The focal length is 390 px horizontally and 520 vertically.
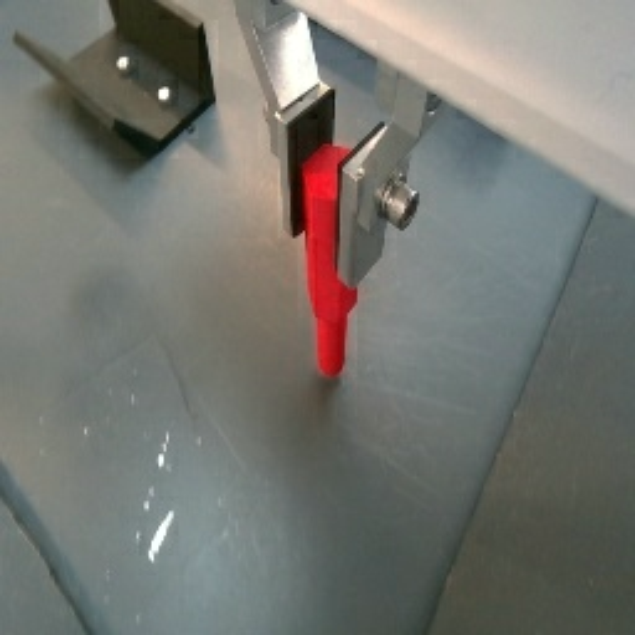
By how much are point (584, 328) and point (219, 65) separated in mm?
308

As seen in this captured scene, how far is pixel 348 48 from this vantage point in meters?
0.345

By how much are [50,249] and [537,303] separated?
315mm

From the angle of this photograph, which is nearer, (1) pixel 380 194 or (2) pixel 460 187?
(1) pixel 380 194

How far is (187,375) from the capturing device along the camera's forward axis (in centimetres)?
21.9

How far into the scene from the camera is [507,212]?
270mm

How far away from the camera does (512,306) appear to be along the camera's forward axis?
240 mm

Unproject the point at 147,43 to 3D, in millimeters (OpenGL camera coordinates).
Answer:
(-135, 171, -318)

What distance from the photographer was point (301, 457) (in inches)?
7.95

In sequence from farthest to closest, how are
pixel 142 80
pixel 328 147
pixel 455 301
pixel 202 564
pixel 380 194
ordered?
pixel 142 80
pixel 455 301
pixel 202 564
pixel 328 147
pixel 380 194

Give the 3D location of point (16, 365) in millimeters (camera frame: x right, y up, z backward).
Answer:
(-169, -21, -220)

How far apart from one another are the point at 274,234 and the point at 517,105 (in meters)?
0.206

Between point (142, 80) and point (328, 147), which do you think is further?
point (142, 80)

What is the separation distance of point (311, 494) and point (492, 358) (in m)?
0.121

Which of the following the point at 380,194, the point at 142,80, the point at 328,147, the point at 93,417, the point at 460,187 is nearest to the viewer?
the point at 380,194

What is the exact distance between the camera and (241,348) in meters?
0.226

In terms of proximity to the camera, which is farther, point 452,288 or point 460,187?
point 460,187

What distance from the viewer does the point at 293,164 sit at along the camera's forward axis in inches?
5.32

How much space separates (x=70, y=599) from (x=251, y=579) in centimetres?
8.2

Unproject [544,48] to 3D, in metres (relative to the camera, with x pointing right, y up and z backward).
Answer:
(0.035, 0.030, -0.058)

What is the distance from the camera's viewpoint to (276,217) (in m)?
0.266

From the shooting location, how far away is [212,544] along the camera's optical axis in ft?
0.606

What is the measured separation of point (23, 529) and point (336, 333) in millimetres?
163
